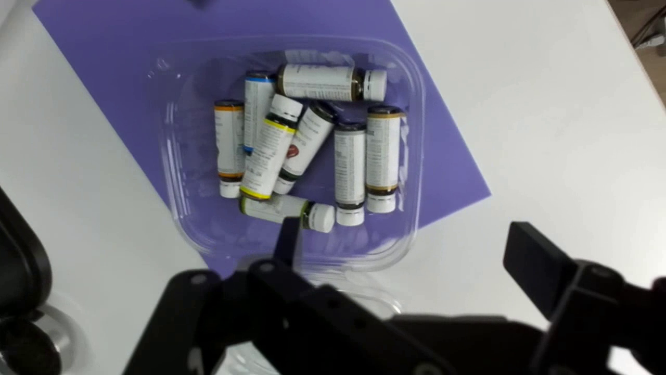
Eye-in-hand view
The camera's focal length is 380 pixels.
> Please state where the lid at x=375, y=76 is relative to the camera as three numbers (x, y, z) in inches, using axes x forward, y right, z up.
(10.6, 1.1, 3.1)
> Output the position of the vial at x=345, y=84 relative to the camera: x, y, z in inches, axes x forward, y right, z up.
(10.6, 0.3, 2.9)
